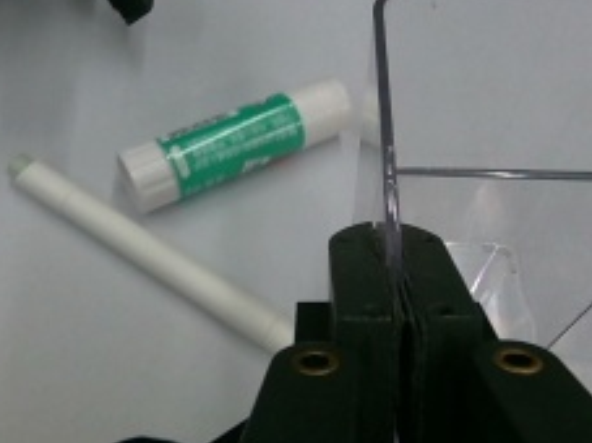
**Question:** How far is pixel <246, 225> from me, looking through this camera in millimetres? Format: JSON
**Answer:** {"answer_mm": 231}

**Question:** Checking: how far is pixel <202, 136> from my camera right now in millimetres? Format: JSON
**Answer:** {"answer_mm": 219}

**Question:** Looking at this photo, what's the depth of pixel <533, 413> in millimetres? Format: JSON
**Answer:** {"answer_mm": 61}

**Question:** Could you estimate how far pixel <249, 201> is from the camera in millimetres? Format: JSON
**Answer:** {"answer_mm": 237}

